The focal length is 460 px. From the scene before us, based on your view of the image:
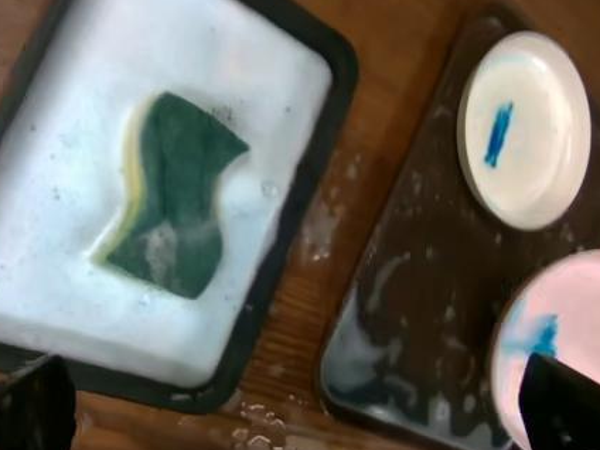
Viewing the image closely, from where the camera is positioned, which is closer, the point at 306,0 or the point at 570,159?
the point at 306,0

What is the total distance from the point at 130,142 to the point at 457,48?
29.4 centimetres

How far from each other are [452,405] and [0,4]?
47.2 centimetres

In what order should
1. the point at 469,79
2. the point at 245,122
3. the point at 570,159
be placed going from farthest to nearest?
the point at 570,159
the point at 469,79
the point at 245,122

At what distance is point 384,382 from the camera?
1.316 ft

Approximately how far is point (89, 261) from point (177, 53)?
14.4 centimetres

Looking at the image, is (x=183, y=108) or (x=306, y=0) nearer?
(x=183, y=108)

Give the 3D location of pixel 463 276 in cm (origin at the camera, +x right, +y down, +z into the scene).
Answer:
(15.5, 4.9, 43.6)

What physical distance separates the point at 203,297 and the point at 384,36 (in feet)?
0.83

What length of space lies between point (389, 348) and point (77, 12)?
34.2 centimetres

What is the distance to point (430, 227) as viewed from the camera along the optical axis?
0.41 metres

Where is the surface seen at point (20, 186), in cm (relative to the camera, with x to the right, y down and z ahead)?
(-16.1, -2.2, 26.2)

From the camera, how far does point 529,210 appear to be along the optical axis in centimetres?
46.6

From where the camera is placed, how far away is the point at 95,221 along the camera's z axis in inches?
11.08

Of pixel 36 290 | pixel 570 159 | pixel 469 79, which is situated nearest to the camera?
pixel 36 290

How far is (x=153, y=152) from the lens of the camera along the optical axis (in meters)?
0.29

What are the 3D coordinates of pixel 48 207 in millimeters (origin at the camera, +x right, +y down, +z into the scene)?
(-148, -11, 270)

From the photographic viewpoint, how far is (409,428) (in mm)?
418

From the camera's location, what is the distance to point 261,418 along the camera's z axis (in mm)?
351

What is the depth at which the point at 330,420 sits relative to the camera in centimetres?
38.0

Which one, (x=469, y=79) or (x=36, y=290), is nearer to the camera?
(x=36, y=290)

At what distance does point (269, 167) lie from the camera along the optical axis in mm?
332

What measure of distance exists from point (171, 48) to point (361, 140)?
6.35 inches
